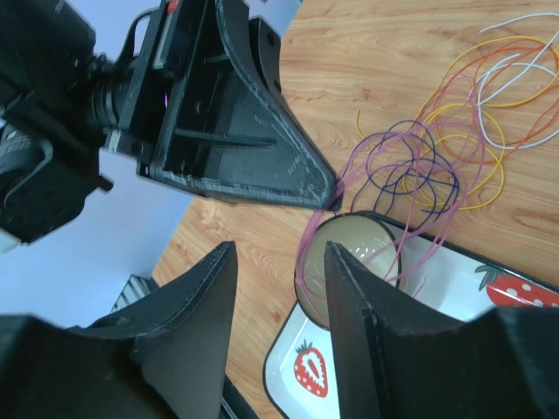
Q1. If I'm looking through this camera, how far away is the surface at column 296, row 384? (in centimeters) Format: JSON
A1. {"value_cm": 46.2}

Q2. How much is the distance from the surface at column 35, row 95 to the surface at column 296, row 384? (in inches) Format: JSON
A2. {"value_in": 16.1}

